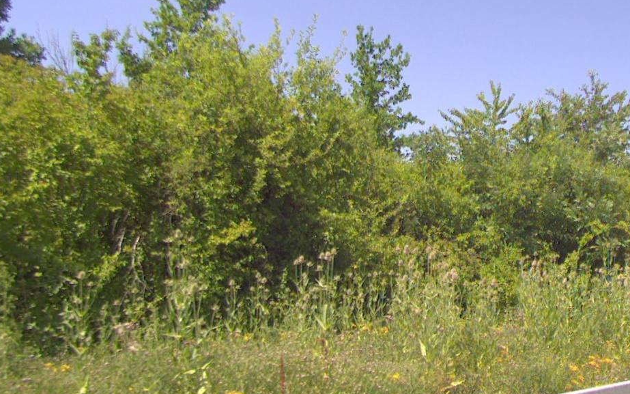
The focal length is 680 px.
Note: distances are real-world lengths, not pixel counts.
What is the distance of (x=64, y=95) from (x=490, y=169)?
10.2 metres

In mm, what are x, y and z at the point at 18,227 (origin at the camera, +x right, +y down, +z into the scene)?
(-4650, 494, 11442)

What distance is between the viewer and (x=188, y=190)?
487 inches

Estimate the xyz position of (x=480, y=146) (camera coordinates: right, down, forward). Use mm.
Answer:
(4588, -1340, 18422)

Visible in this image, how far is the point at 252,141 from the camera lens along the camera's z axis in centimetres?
1274

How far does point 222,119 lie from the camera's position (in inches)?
468

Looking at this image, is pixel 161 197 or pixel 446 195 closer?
pixel 161 197

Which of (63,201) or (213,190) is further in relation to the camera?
(63,201)

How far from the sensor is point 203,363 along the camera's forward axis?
227 inches

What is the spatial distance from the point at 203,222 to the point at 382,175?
679 cm

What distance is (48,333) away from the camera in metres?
9.79

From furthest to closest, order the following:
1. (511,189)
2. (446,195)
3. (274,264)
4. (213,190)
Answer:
(446,195) → (511,189) → (274,264) → (213,190)

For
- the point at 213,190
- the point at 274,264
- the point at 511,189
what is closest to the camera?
the point at 213,190

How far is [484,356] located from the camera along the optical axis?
7521 millimetres

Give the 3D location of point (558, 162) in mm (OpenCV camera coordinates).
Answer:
(6698, -925, 18109)

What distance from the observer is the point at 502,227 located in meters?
17.1

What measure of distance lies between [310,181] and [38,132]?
611 centimetres

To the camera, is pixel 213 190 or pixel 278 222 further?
pixel 278 222

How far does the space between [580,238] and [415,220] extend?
4.30 m

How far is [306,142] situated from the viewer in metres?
14.5

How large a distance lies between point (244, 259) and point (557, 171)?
400 inches

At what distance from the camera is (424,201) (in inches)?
643

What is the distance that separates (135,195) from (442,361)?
27.9 feet
